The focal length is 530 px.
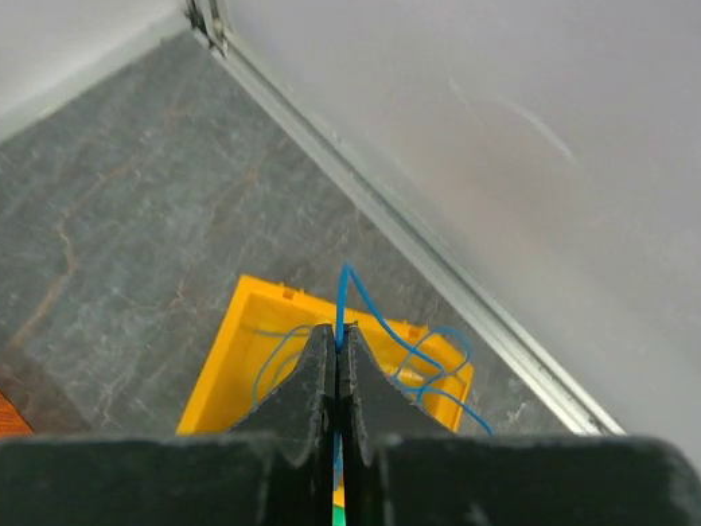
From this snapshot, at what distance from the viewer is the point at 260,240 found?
0.449m

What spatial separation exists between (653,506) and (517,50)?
294 millimetres

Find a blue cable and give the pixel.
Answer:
[409,346]

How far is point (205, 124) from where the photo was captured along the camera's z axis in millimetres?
484

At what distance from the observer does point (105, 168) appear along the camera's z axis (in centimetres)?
46.2

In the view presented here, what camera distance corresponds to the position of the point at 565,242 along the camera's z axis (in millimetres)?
357

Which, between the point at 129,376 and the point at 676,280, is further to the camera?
the point at 129,376

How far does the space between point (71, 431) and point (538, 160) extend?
381 millimetres

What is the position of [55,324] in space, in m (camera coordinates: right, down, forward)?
(-0.234, 0.049, 0.411)

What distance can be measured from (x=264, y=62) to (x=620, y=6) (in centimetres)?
36.7

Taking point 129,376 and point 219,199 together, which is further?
point 219,199

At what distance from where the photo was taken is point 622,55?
0.240 m

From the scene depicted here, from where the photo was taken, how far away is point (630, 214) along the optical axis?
295 millimetres

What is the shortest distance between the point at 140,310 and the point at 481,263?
28.9cm

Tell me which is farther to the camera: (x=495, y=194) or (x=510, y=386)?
(x=510, y=386)

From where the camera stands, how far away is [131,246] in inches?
17.26

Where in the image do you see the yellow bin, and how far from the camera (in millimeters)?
(232,370), 361 millimeters

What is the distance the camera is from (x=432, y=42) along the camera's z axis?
33.4 cm

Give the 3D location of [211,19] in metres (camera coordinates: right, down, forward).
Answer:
(-0.142, -0.249, 0.539)
